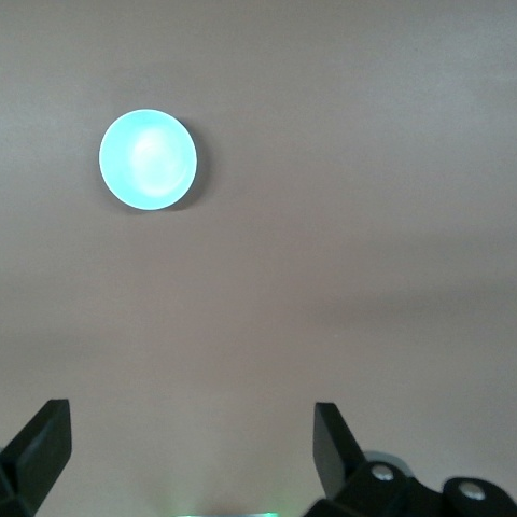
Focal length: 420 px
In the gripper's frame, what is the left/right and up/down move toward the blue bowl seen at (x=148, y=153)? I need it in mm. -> left: 84 mm; up: 154 mm
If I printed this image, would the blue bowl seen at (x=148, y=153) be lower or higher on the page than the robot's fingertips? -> higher
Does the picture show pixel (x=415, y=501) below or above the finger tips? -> below
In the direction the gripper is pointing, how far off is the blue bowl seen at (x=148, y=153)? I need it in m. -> approx. 0.399 m
